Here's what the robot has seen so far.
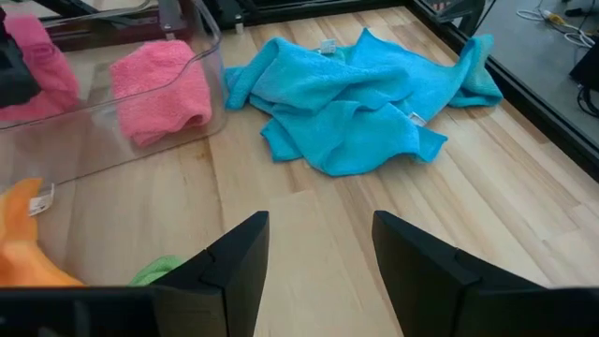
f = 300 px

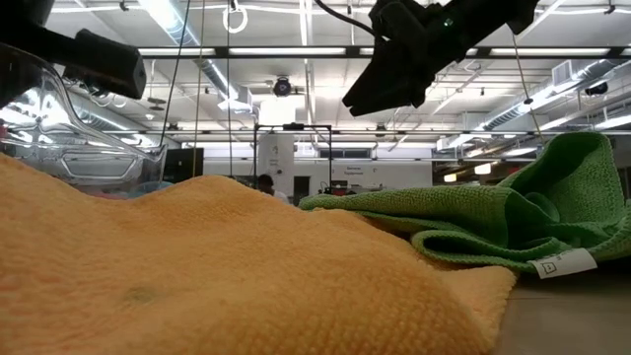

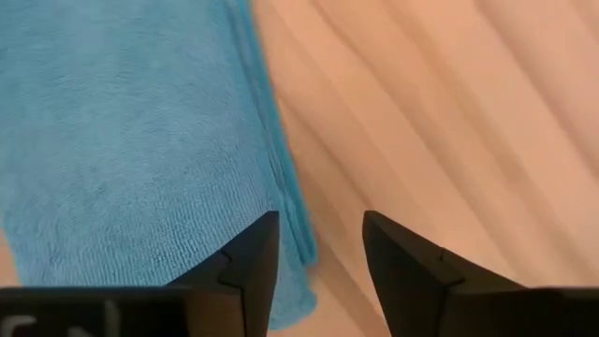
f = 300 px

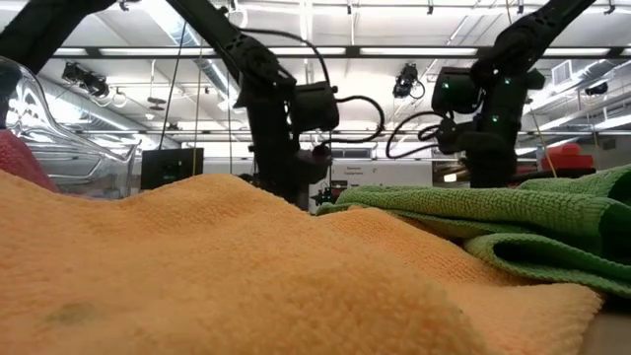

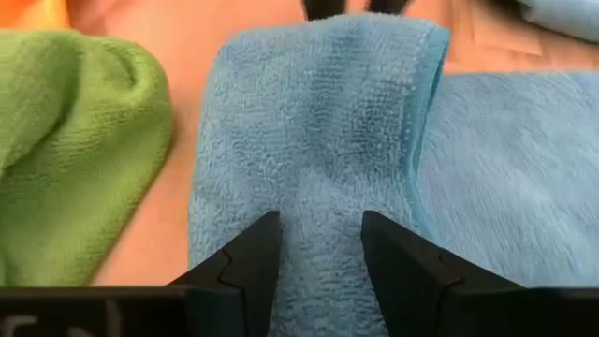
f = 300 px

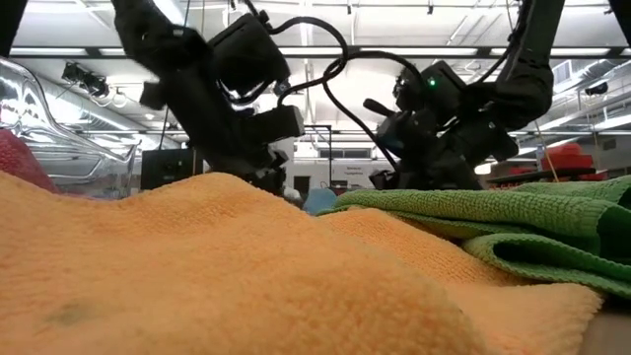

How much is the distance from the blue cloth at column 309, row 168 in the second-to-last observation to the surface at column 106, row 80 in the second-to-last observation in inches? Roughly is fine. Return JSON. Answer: {"estimate_in": 3}
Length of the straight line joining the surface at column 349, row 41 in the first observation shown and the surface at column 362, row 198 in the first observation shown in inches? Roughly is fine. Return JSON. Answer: {"estimate_in": 11}
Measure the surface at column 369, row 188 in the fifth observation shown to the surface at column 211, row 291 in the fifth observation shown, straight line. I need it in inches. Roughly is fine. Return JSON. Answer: {"estimate_in": 3}
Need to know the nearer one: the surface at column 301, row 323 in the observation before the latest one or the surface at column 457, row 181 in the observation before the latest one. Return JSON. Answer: {"estimate": "surface at column 301, row 323 in the observation before the latest one"}
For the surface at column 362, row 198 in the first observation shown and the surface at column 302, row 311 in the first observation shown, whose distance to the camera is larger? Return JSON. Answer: {"estimate": "surface at column 362, row 198 in the first observation shown"}
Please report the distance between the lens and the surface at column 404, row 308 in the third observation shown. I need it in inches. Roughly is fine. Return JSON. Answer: {"estimate_in": 3}
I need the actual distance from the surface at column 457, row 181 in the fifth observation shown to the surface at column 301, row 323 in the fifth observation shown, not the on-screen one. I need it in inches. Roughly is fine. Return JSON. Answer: {"estimate_in": 3}
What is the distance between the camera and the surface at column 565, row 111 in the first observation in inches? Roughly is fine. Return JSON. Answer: {"estimate_in": 62}
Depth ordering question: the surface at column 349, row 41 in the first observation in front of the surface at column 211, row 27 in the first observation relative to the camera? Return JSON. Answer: {"estimate": false}
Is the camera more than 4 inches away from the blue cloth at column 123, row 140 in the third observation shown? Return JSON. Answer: {"estimate": true}
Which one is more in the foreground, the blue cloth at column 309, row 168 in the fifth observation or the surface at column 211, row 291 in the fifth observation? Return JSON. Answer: {"estimate": "surface at column 211, row 291 in the fifth observation"}
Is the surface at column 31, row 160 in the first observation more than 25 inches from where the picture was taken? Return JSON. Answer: {"estimate": false}
